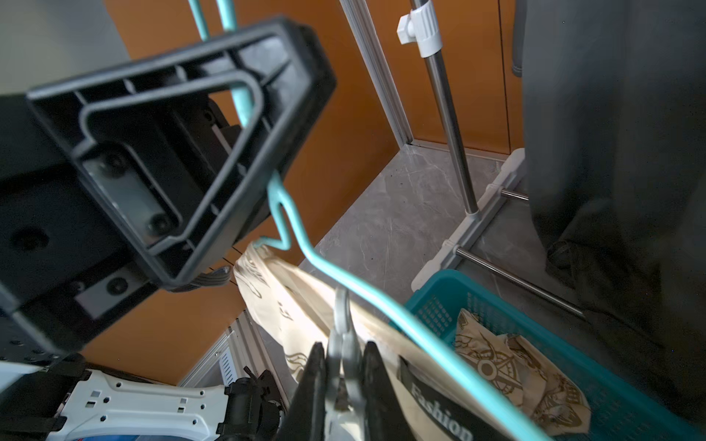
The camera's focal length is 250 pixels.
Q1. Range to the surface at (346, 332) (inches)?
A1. 3.5 in

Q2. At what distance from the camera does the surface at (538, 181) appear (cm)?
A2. 39.0 cm

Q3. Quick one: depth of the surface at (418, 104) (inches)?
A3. 29.4 in

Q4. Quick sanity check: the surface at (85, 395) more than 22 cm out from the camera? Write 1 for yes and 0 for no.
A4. 1

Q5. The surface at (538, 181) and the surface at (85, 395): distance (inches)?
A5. 27.2 in

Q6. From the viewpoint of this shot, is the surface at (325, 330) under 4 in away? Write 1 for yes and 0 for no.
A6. 0

